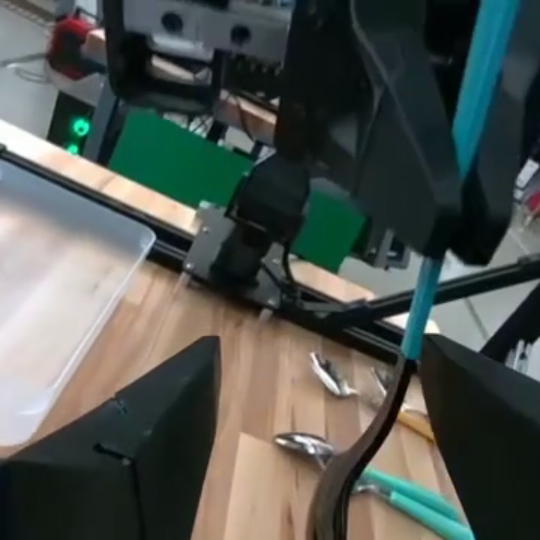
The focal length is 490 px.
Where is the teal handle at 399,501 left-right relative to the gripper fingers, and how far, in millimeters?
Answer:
Just about 97 mm to the right.
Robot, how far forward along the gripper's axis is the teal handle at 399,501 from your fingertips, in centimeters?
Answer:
The teal handle at 399,501: 24.7 cm.
